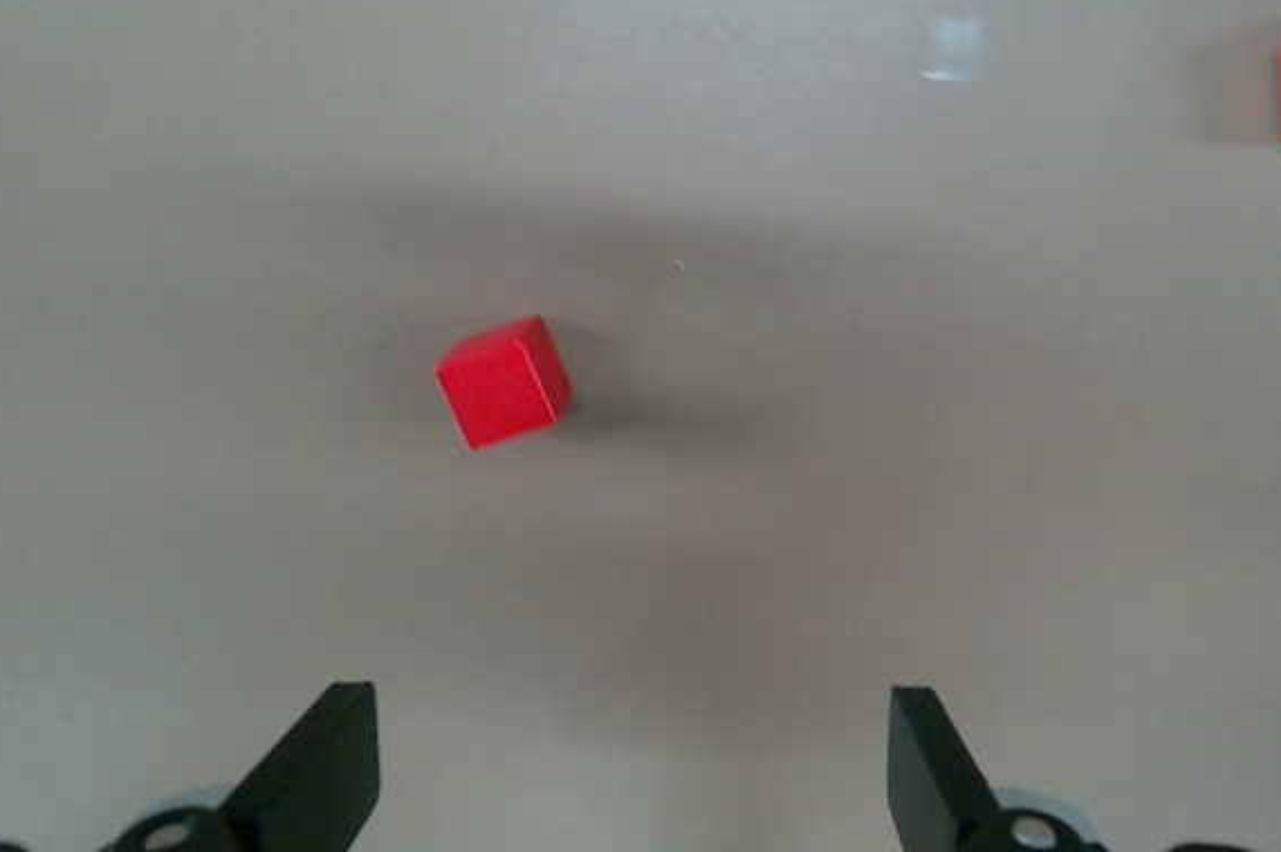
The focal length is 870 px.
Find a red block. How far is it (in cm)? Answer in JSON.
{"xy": [501, 380], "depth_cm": 43.3}
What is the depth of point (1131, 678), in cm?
54.8
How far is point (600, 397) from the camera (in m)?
0.489
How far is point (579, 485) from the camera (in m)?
0.507
